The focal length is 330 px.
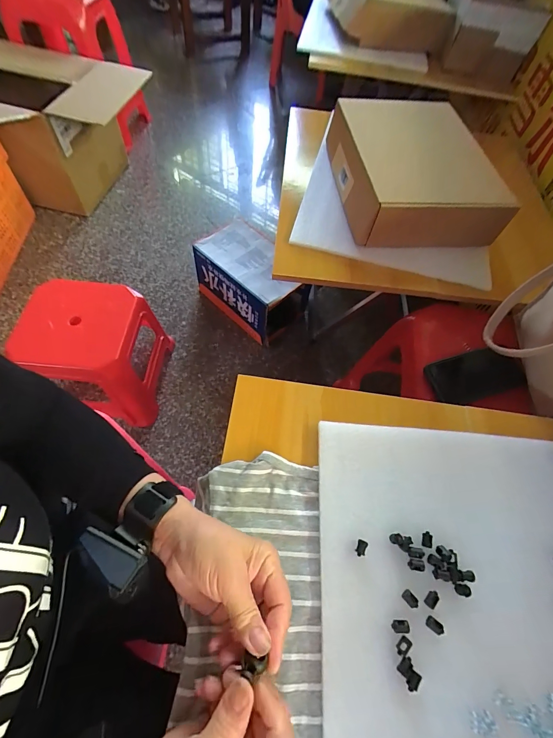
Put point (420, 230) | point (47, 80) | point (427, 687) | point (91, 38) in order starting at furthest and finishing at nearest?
point (91, 38) > point (47, 80) > point (420, 230) > point (427, 687)

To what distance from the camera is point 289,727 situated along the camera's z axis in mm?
218

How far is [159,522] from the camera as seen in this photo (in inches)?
11.39

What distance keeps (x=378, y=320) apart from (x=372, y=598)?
88.3 centimetres

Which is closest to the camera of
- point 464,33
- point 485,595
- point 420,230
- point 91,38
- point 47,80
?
point 485,595

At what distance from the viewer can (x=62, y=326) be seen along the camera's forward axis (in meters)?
0.77

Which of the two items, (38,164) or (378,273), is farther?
(38,164)

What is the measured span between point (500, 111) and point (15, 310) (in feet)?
5.71

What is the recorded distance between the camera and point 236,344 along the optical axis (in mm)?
1095

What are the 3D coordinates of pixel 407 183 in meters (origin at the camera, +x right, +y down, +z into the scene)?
(0.304, -0.431, 0.768)

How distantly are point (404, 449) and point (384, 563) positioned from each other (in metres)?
0.12

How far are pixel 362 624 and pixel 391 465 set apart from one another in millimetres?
150

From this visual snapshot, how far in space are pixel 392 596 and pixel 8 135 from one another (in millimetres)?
1631

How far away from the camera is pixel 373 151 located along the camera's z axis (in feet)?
2.52

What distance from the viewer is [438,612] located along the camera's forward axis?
0.30m

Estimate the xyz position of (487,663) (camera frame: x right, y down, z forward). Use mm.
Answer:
(184, 257, 287)

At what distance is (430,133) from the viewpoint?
71.3 cm

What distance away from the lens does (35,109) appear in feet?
3.41

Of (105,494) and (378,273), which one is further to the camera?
(378,273)

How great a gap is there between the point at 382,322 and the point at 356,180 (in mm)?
525

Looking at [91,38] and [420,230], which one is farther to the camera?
[91,38]

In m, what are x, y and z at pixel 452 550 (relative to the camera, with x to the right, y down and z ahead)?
(0.173, 0.178, 0.325)

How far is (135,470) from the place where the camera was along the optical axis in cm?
32.7
